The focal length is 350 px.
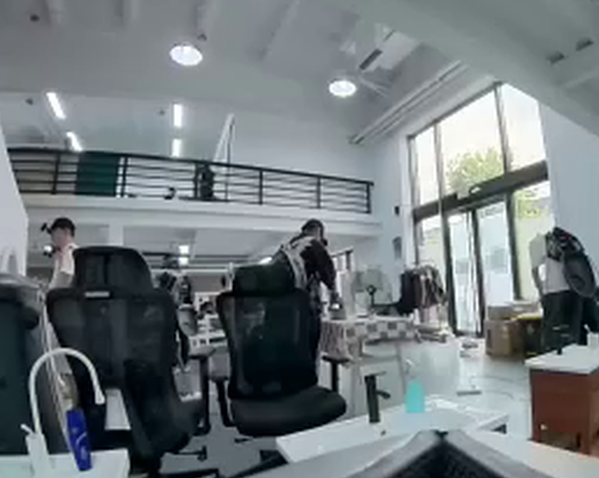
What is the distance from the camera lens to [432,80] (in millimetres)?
5625

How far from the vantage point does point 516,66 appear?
1868 mm

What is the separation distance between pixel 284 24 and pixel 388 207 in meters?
4.15

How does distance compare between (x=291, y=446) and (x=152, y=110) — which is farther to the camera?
(x=152, y=110)

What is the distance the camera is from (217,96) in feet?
24.14

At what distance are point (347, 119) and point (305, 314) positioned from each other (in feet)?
22.99

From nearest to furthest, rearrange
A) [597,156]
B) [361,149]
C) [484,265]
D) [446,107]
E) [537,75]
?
[537,75] → [597,156] → [484,265] → [446,107] → [361,149]

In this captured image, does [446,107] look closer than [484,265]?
No

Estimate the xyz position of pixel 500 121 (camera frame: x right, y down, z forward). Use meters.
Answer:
(3.220, -2.073, 5.085)

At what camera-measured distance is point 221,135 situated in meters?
8.27

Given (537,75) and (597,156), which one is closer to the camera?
(537,75)

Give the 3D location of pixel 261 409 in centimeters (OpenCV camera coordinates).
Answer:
(-21.4, 78.9, 161.1)

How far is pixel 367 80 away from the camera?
21.922ft

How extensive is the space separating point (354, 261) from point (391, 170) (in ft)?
7.05

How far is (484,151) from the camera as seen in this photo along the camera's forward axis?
543.1 centimetres

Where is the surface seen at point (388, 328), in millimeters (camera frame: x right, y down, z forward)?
(661, 694, 2601)

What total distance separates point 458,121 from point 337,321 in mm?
5121

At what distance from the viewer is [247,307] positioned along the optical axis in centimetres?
201.2

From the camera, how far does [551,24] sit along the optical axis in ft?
5.54

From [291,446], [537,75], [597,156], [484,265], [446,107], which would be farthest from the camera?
[446,107]

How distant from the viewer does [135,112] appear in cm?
763.4

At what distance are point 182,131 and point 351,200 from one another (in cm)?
420.6

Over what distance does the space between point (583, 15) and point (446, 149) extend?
4941 mm
